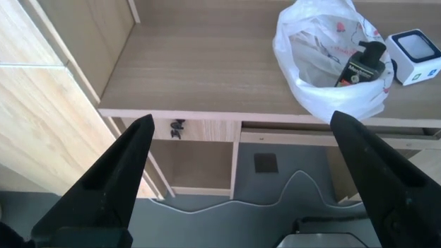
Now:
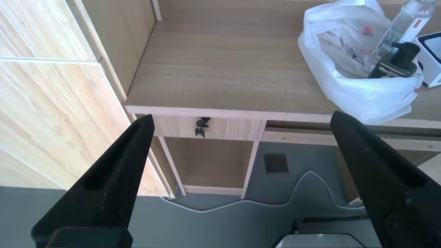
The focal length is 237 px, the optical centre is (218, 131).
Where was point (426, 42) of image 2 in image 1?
[399, 40]
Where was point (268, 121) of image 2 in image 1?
[243, 122]
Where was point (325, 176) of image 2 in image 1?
[314, 176]
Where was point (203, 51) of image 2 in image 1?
[180, 53]
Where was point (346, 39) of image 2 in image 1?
[320, 38]
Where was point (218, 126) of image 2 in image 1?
[194, 128]
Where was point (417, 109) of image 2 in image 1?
[389, 107]
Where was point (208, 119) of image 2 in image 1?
[183, 121]
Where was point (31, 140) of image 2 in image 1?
[11, 144]
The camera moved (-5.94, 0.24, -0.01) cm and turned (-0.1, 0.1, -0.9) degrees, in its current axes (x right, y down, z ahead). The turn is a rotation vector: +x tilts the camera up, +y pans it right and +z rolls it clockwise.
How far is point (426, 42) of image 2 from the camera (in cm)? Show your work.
Match in image 1: (399, 40)
Lens distortion: small
With the camera's turn undone = (399, 40) rotated by (0.1, -0.1, 0.9) degrees = (400, 42)
Disparity in x = 400 - 426 = -26 px
Pixels from centre = 400 - 218 = 182 px
Depth = (focal length * move right - pixels from centre * move ahead) / disparity = (237 * (-5.94) - 182 * (-0.01)) / (-26) = (-1407.78 - (-1.82)) / (-26) = -1405.96 / (-26) = 54.1 cm
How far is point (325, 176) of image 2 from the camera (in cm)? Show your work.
Match in image 1: (314, 176)
Lens distortion: small
With the camera's turn undone = (314, 176) rotated by (0.1, -0.1, 0.9) degrees = (313, 177)
Disparity in x = 313 - 325 = -12 px
Pixels from centre = 313 - 218 = 95 px
Depth = (focal length * move right - pixels from centre * move ahead) / disparity = (237 * (-5.94) - 95 * (-0.01)) / (-12) = (-1407.78 - (-0.95)) / (-12) = -1406.83 / (-12) = 117.2 cm
